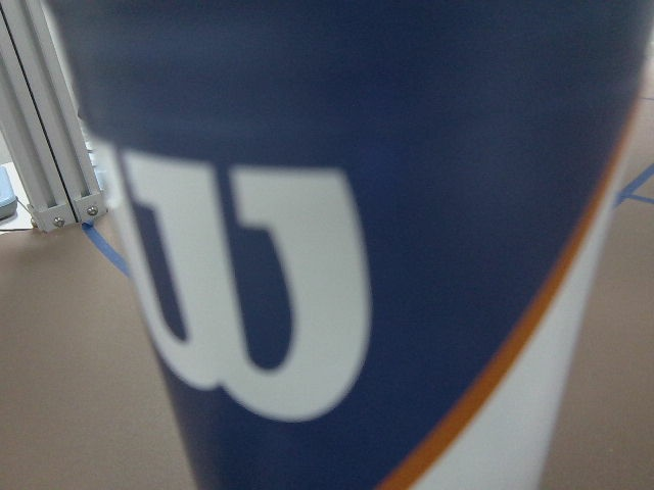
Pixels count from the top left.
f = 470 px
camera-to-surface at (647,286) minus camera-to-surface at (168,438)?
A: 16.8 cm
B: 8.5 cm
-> B
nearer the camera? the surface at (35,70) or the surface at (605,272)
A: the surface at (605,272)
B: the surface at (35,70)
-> A
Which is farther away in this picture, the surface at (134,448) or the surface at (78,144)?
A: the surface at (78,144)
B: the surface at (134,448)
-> A
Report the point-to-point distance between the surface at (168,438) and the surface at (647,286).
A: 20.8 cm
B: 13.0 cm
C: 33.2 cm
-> C
